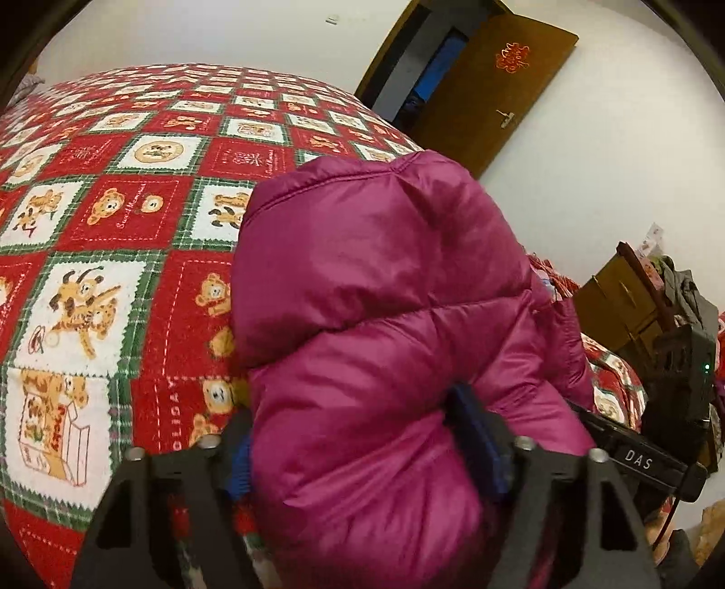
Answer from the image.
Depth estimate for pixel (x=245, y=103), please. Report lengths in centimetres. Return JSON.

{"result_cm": 33.6}

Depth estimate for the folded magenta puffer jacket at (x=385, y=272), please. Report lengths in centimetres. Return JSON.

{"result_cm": 9.3}

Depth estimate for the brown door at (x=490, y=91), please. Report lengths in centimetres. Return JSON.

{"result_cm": 169.3}

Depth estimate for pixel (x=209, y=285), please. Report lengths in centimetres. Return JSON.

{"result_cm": 13.9}

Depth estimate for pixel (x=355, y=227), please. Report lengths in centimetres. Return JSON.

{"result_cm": 9.4}

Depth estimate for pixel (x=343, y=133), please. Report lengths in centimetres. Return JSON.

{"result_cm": 38.3}

